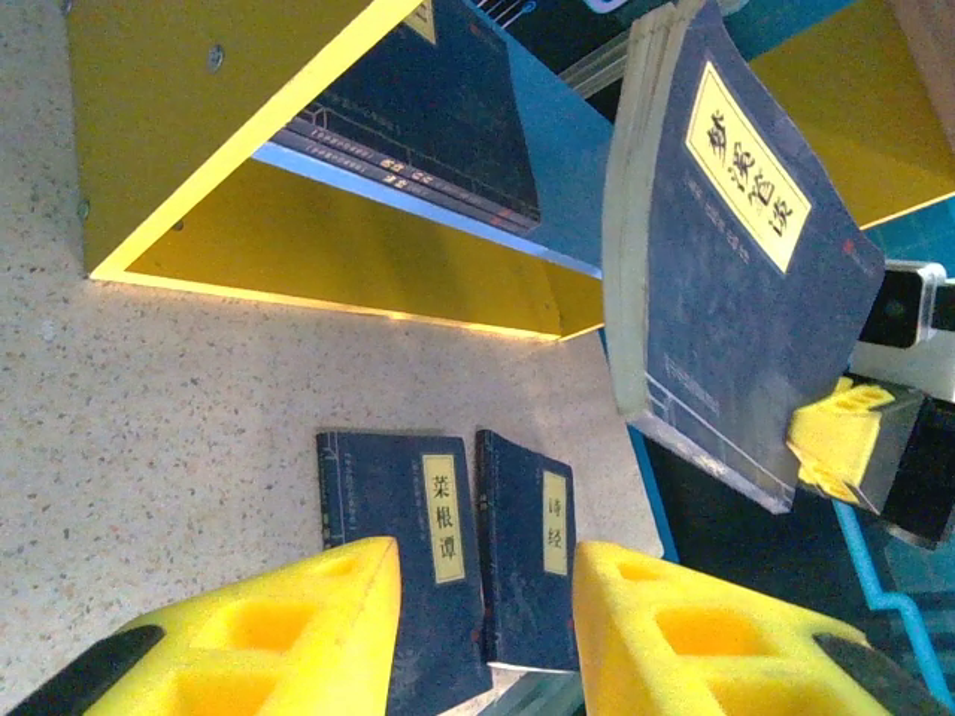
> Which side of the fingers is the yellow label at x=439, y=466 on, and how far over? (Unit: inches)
1.4 inches left
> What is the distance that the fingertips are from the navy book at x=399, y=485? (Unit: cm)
about 32.5 centimeters
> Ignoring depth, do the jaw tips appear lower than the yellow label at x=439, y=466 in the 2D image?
yes
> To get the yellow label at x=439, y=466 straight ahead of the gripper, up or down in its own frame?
down
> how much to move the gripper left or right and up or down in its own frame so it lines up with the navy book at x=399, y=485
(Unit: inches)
2.4 inches left / 7.6 inches down
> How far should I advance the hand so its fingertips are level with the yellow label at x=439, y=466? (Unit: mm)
about 289 millimeters
